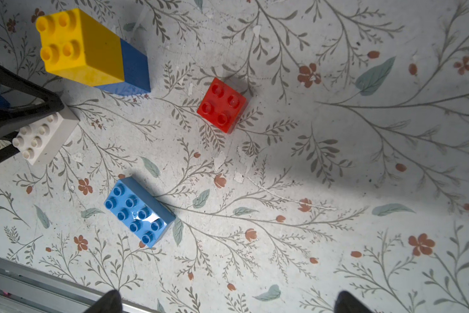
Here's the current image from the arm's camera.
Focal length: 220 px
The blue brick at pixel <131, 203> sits 208 millimeters from the camera.
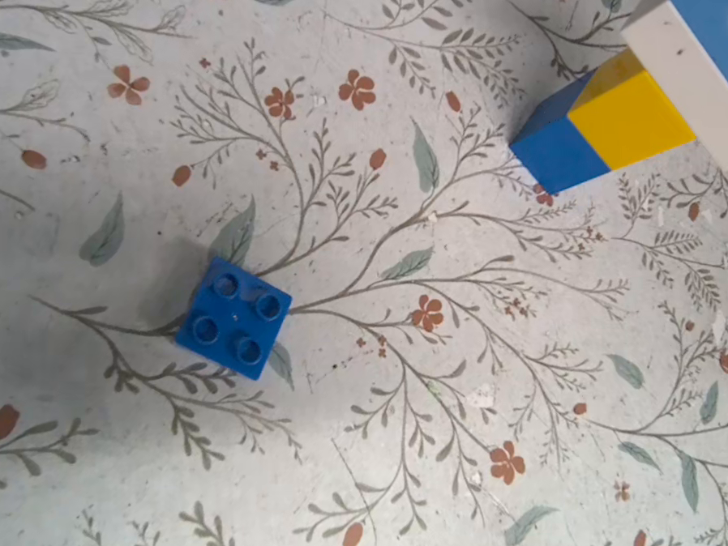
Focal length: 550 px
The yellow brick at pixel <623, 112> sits 208 millimeters from the camera.
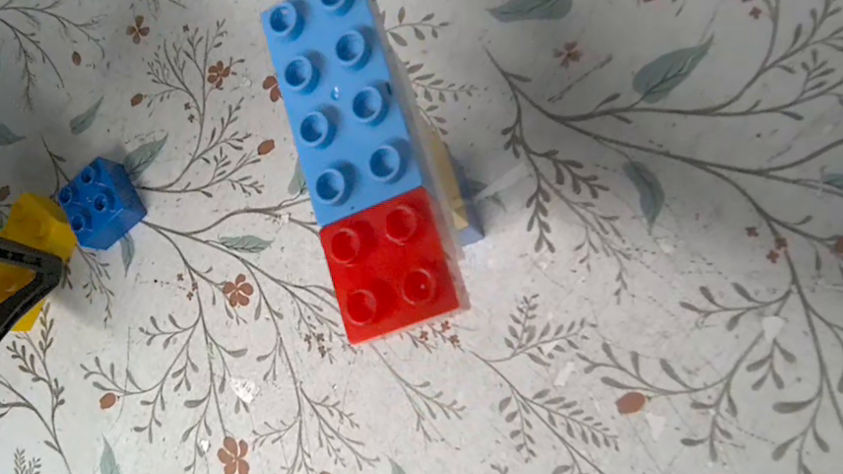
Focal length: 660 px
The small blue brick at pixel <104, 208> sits 325 millimeters from the camera.
